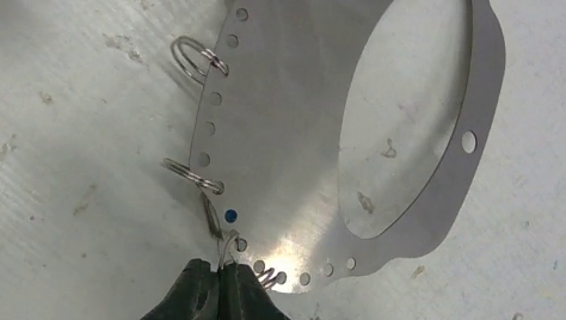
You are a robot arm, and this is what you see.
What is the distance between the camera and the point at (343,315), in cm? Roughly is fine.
~23 centimeters

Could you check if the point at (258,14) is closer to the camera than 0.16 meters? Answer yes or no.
No

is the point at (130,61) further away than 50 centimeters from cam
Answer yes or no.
No

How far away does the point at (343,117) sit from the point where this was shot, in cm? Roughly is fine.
~21 centimeters

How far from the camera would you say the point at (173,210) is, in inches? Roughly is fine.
~8 inches

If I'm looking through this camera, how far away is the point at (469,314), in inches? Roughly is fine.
~10 inches

